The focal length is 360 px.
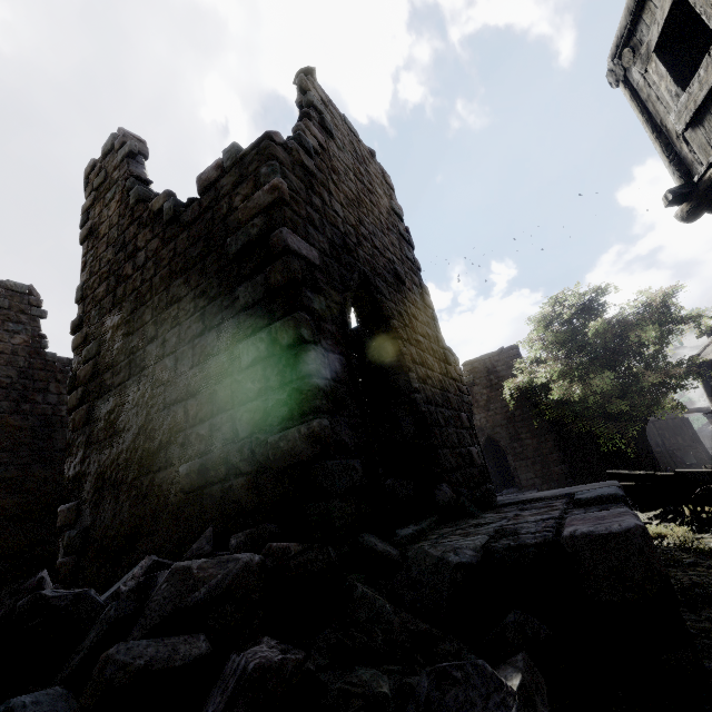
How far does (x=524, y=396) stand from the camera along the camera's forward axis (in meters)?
25.1

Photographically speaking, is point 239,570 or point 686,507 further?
point 686,507

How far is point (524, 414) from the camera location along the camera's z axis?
24812mm

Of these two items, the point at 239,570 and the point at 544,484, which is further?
the point at 544,484

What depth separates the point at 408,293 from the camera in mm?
8383

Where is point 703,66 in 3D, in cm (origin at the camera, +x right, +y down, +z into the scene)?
(417, -348, 427)

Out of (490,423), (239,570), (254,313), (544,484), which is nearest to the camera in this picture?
(239,570)

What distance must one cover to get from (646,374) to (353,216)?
15.0m

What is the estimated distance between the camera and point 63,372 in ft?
44.0

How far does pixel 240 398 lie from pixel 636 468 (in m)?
26.8

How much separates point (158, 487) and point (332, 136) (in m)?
7.44

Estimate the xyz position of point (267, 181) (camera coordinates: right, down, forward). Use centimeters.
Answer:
(-124, -244, 498)

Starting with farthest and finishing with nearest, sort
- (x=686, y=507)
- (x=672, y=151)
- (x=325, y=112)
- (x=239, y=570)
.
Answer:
1. (x=686, y=507)
2. (x=325, y=112)
3. (x=672, y=151)
4. (x=239, y=570)

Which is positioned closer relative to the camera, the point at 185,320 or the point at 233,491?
the point at 233,491

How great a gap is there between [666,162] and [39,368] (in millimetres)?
17954

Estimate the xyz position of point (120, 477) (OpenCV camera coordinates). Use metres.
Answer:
(-3.65, 1.89, 5.52)

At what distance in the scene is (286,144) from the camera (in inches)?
220

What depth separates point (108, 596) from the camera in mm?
3061

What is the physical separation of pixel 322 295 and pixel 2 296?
1449cm

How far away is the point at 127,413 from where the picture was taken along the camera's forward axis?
581 centimetres

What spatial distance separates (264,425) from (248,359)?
2.80 feet

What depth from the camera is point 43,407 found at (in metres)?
12.5

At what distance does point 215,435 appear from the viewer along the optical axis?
14.9 ft
